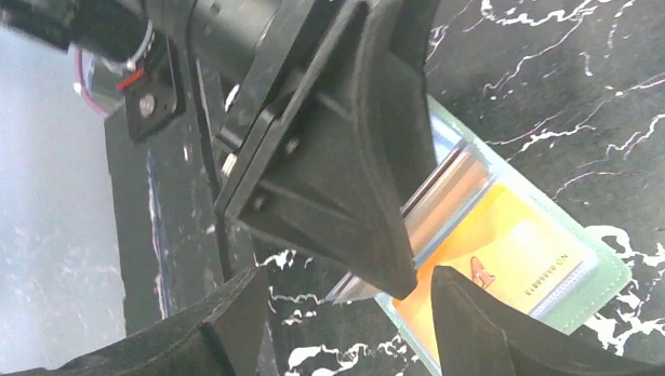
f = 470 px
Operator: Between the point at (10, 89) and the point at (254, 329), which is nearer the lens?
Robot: the point at (254, 329)
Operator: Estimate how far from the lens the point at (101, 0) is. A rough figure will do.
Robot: around 401 mm
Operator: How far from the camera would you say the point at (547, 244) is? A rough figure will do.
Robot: around 207 mm
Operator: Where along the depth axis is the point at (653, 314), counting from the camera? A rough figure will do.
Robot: around 187 mm
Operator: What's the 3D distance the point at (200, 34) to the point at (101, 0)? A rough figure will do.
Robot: around 271 mm
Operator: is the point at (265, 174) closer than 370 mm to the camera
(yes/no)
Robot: yes
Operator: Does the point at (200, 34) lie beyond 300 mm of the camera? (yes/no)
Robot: no
